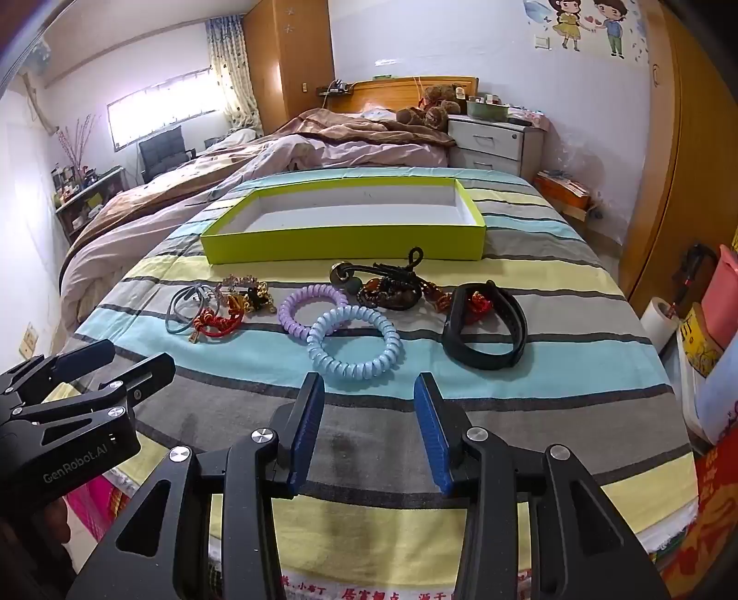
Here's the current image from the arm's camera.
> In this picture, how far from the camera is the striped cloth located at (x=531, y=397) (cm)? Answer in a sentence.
Along the camera's viewing axis, the striped cloth located at (x=531, y=397) is 13.4 cm out.
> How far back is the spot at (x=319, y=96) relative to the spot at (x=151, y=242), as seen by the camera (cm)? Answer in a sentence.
From the camera, the spot at (x=319, y=96) is more distant than the spot at (x=151, y=242) by 143.3 cm.
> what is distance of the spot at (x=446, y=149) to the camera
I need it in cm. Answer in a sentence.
From where the picture was taken, the spot at (x=446, y=149) is about 120.6 cm away.
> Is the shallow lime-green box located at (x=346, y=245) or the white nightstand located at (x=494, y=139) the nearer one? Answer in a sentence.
Of the shallow lime-green box located at (x=346, y=245) and the white nightstand located at (x=494, y=139), nearest the camera position is the shallow lime-green box.
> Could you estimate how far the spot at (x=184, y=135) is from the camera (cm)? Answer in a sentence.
The distance from the camera to the spot at (x=184, y=135) is 199.5 cm.
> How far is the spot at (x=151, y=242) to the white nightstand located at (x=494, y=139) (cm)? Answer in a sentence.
The vector from the spot at (x=151, y=242) to the white nightstand located at (x=494, y=139) has a length of 136.6 cm.
